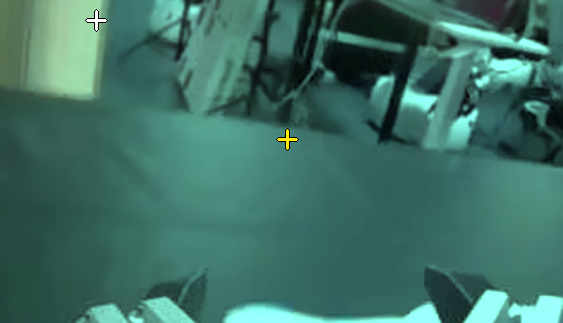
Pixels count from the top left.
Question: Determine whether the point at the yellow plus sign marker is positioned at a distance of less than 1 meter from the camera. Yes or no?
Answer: Yes.

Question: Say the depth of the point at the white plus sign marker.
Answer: Roughly 1.381 meters.

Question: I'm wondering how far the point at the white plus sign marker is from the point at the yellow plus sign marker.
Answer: Roughly 0.971 meters.

